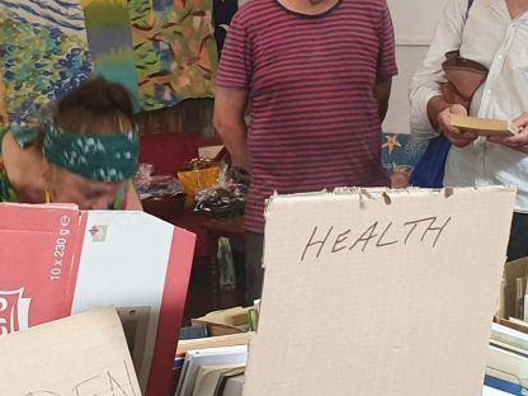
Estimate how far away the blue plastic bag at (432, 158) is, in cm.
295.9
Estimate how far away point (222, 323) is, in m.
1.968
